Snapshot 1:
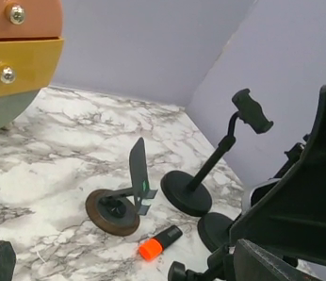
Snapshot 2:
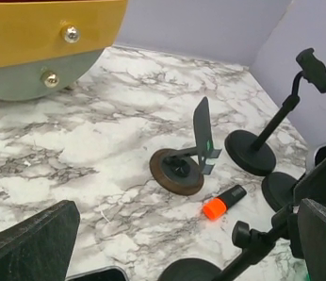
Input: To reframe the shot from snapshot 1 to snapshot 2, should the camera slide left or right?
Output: left
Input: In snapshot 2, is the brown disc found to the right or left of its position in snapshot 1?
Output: right
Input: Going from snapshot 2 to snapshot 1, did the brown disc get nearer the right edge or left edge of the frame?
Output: left edge
